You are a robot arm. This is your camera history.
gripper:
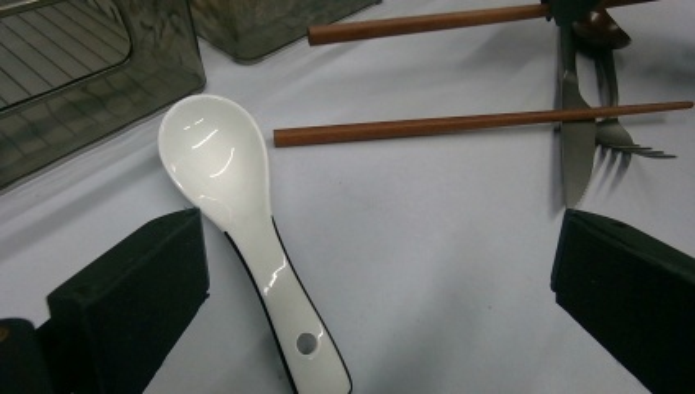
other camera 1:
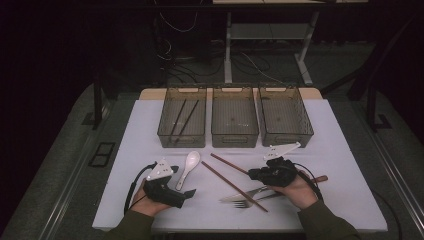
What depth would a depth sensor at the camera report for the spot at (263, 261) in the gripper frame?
12.4 centimetres
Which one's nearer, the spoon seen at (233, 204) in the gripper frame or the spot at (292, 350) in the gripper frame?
the spot at (292, 350) in the gripper frame
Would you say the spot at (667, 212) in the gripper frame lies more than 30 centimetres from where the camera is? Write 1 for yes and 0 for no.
0
